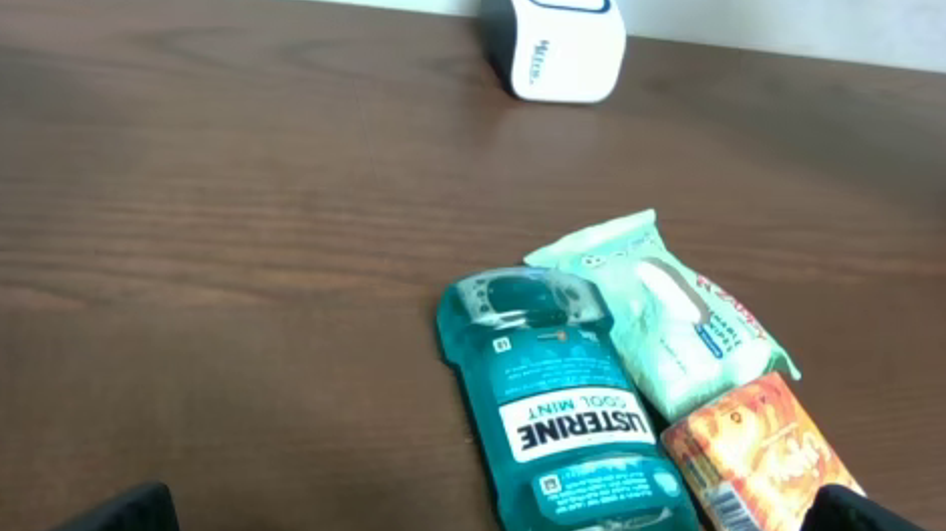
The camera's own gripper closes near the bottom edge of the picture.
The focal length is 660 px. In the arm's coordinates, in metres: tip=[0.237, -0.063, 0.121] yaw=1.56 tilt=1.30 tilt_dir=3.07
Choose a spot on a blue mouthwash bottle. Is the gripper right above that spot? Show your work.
Blue mouthwash bottle: at (590, 495)
Spot straight below the gripper: below the picture
Error right in the picture ≈ 0.057 m
Error up in the picture ≈ 0.066 m
Picture right, in the arm's axes = (cos(yaw), sin(yaw)) = (cos(1.56), sin(1.56)) = (0.011, 1.000)
Picture up, in the arm's axes = (-sin(yaw), cos(yaw)) = (-1.000, 0.011)
Move = error right × picture right + error up × picture up = 0.057 × (0.011, 1.000) + 0.066 × (-1.000, 0.011) = (-0.065, 0.058) m
Goal = tip + move = (0.237, -0.063) + (-0.065, 0.058) = (0.172, -0.005) m
Distance to move = √((-0.065)² + 0.058²) = 0.087 m
Lined up (within 0.02 m)? 0.087 ≥ 0.02, so no
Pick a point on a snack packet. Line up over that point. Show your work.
Snack packet: at (755, 459)
Spot straight below the gripper: below the picture
Error right in the picture ≈ 0.123 m
Error up in the picture ≈ 0.087 m
Picture right, in the arm's axes = (cos(yaw), sin(yaw)) = (cos(1.56), sin(1.56)) = (0.011, 1.000)
Picture up, in the arm's axes = (-sin(yaw), cos(yaw)) = (-1.000, 0.011)
Move = error right × picture right + error up × picture up = 0.123 × (0.011, 1.000) + 0.087 × (-1.000, 0.011) = (-0.086, 0.124) m
Goal = tip + move = (0.237, -0.063) + (-0.086, 0.124) = (0.151, 0.061) m
Distance to move = √((-0.086)² + 0.124²) = 0.151 m
Already lined up (within 0.02 m)? 0.151 ≥ 0.02, so no
